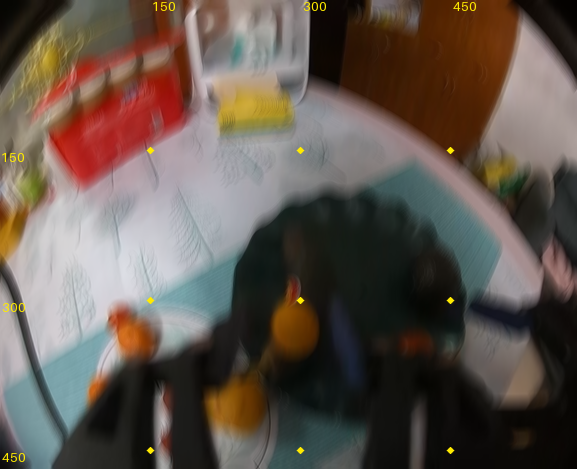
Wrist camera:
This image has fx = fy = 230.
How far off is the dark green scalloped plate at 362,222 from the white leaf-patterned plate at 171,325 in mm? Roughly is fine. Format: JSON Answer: {"result_mm": 238}
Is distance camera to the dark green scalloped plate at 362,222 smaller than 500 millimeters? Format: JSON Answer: {"result": true}
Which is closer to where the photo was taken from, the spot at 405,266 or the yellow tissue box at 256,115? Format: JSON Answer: {"result": "spot at 405,266"}
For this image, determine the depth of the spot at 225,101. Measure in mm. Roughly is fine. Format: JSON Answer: {"result_mm": 344}
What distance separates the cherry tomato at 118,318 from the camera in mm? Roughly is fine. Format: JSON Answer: {"result_mm": 169}
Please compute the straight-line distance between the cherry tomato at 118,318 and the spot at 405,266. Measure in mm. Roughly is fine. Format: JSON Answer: {"result_mm": 310}
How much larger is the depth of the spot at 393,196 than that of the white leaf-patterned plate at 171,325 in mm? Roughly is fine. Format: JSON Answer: {"result_mm": 108}
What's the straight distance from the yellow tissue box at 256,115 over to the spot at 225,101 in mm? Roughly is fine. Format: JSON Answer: {"result_mm": 67}
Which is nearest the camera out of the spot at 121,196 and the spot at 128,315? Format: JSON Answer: {"result": "spot at 128,315"}
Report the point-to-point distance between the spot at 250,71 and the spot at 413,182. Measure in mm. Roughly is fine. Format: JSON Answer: {"result_mm": 370}
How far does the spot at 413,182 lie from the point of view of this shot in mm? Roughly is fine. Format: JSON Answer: {"result_mm": 323}
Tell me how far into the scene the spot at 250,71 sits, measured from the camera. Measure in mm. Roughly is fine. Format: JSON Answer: {"result_mm": 360}
